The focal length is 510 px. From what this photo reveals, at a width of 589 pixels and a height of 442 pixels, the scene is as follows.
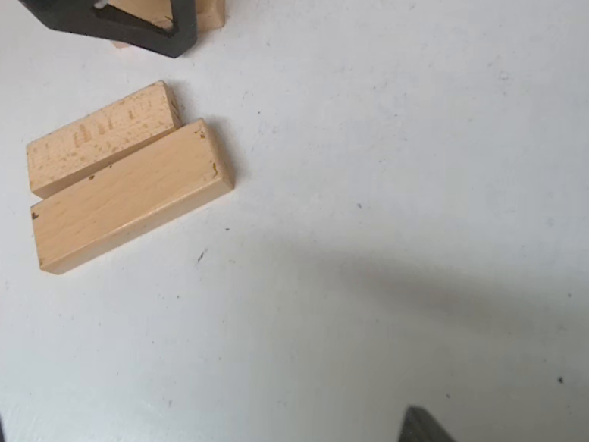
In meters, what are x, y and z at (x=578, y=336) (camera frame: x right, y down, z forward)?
(0.086, 0.032, 0.190)

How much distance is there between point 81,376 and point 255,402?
0.074 meters

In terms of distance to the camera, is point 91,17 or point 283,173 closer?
point 91,17

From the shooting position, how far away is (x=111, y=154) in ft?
0.718

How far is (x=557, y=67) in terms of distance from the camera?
0.699 ft

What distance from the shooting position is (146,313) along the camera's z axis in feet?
0.696

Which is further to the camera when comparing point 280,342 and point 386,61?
point 386,61

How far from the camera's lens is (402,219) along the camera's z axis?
207 mm

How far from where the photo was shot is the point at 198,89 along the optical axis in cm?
23.6

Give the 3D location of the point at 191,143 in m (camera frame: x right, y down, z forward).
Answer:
(-0.045, -0.031, 0.214)

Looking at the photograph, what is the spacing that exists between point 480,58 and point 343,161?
66 mm

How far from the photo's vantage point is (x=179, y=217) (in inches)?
8.69

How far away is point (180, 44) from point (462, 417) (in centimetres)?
17.6

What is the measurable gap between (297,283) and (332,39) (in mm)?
103

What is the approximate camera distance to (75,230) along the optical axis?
0.211 metres

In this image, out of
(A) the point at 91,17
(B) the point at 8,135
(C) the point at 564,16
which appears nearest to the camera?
(A) the point at 91,17

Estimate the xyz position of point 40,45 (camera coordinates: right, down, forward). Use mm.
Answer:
(-145, -93, 261)

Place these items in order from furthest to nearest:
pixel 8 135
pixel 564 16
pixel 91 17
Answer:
pixel 8 135, pixel 564 16, pixel 91 17

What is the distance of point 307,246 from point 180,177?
5.8cm

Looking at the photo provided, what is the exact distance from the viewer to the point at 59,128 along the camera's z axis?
0.228 metres

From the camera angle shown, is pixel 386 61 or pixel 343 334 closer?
pixel 343 334

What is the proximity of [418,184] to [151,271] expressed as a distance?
112 mm

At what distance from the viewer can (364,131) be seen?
0.218m
